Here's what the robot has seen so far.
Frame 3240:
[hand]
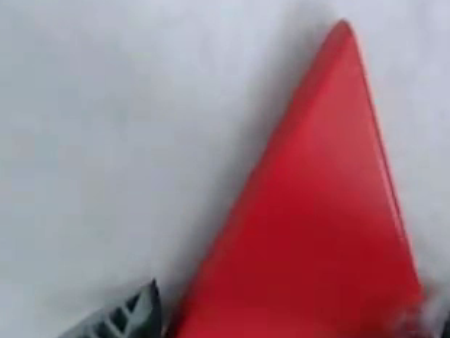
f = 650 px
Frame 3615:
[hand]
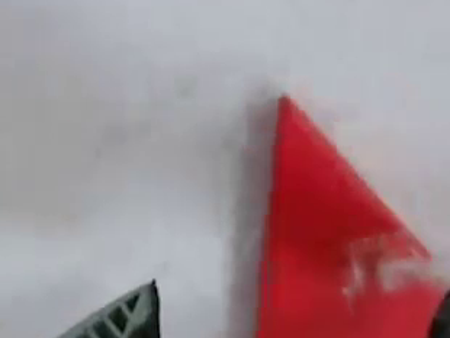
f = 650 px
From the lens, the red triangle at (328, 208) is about 14.0 centimetres away.
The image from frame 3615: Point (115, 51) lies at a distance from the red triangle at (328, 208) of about 5.5 centimetres.
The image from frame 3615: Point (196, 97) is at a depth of 13.4 centimetres.
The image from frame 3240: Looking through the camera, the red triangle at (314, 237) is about 11.0 centimetres away.
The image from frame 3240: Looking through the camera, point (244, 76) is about 10.9 centimetres away.
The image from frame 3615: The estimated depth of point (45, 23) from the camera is 12.7 centimetres.
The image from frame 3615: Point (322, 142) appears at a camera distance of 13.6 centimetres.
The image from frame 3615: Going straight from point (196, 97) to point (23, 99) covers 3.5 centimetres.
